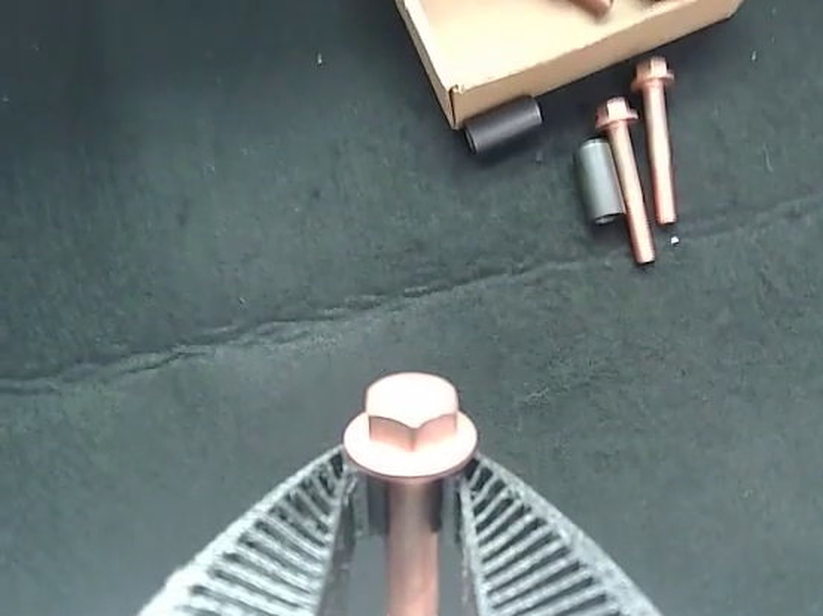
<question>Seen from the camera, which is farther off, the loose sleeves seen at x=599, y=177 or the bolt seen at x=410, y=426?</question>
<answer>the loose sleeves</answer>
